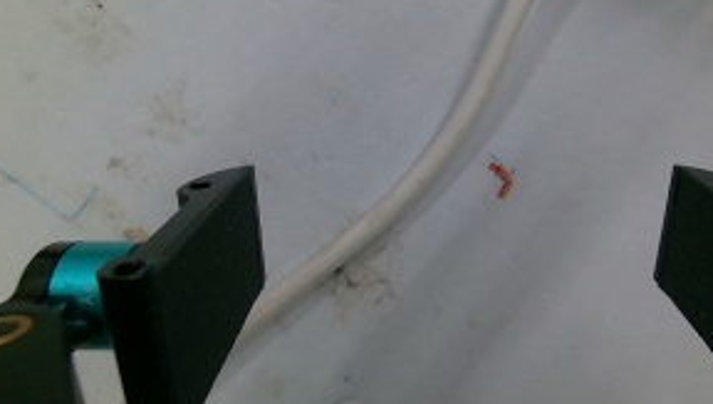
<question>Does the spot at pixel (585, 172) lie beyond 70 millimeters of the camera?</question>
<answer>Yes.</answer>
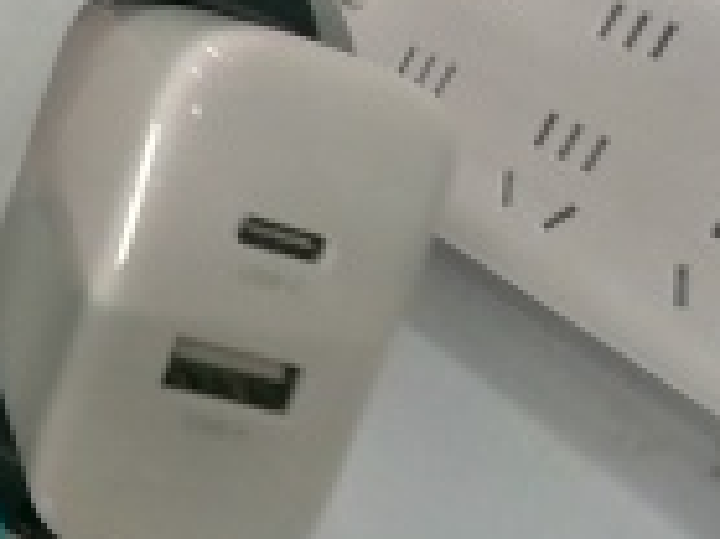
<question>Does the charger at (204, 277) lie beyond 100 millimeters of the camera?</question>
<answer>No.</answer>
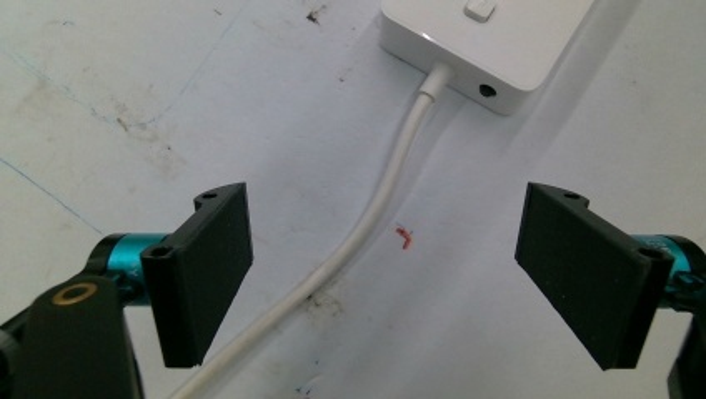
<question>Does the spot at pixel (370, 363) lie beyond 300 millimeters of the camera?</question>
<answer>No.</answer>
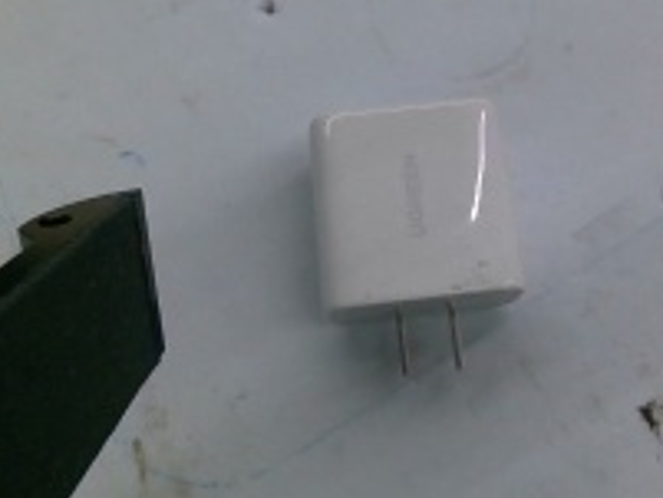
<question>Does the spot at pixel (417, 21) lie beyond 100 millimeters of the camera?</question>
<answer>Yes.</answer>
